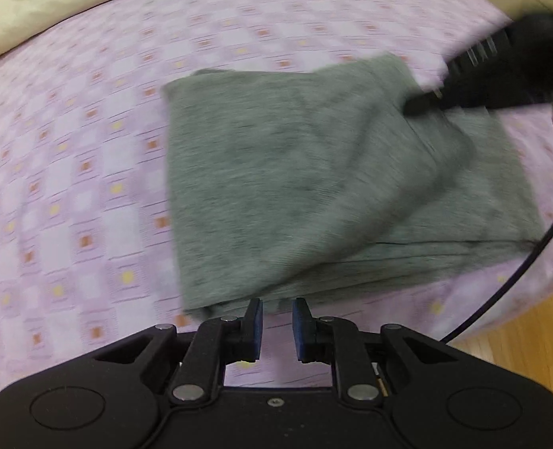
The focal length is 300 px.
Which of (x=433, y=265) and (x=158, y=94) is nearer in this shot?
(x=433, y=265)

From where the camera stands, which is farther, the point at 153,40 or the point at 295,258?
the point at 153,40

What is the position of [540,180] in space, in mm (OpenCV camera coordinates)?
(340, -63, 271)

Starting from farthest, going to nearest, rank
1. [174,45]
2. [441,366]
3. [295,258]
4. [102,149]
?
[174,45] > [102,149] > [295,258] > [441,366]

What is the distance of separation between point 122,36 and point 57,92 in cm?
14.9

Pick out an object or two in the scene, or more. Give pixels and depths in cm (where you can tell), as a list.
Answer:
- grey pants (314, 184): 24.3 cm
- black cable (550, 235)
- purple patterned bedspread (76, 176): 26.6 cm

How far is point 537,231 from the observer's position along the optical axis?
0.780 feet

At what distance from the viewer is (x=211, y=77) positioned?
0.293 m

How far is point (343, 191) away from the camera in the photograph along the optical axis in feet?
0.781

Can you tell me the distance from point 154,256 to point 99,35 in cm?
47.9

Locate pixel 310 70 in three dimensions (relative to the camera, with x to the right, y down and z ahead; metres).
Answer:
(0.040, -0.188, 0.328)

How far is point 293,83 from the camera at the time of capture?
0.941ft

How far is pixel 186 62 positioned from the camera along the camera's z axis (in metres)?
0.339

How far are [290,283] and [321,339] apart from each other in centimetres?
12.0

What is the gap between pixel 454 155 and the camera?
254mm

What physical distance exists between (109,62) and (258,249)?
1.254 ft

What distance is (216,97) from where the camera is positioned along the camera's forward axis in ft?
0.924

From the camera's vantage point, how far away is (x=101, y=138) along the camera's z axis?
0.287m
